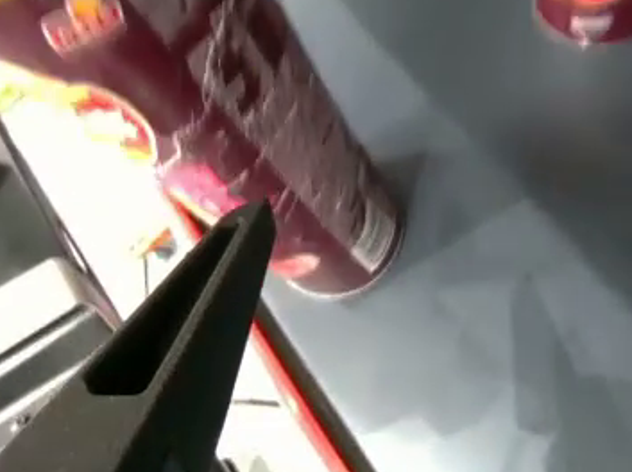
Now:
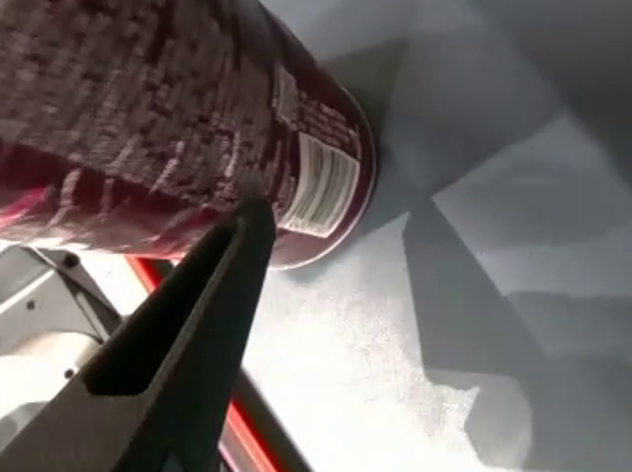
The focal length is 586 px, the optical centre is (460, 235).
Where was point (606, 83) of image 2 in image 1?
[554, 178]
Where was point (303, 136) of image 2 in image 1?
[368, 201]
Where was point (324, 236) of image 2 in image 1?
[370, 270]
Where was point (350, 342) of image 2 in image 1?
[380, 350]
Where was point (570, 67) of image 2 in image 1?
[531, 168]
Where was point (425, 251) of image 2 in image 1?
[434, 287]
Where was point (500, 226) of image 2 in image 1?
[485, 269]
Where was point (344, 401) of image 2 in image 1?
[375, 391]
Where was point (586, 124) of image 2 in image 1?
[542, 203]
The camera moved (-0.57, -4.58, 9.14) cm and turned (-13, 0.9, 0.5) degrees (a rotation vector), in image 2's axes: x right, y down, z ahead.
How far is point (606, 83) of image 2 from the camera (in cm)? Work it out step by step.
In image 1: (554, 178)
Lens distortion: small
With the camera's turn undone = (554, 178) rotated by (13, -0.9, -0.5) degrees = (548, 38)
Disparity in x = 548 − 606 = -58 px
Pixels from centre = 548 − 460 = 88 px
Depth = (focal length × move right − pixels from centre × move ahead) / disparity = (586 × (-0.57) − 88 × 9.14) / (-58) = (-334.02 − 804.32) / (-58) = -1138.34 / (-58) = 19.6 cm
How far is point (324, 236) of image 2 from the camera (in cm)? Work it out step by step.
In image 1: (370, 270)
Lens distortion: small
With the camera's turn undone = (370, 270) rotated by (13, -0.9, -0.5) degrees = (359, 137)
Disparity in y = 137 − 236 = -99 px
Pixels from centre = 137 − 235 = -98 px
Depth = (focal length × move down − pixels from centre × move ahead) / disparity = (586 × (-4.58) − (-98) × 9.14) / (-99) = (-2683.88 − (-895.72)) / (-99) = -1788.16 / (-99) = 18.1 cm
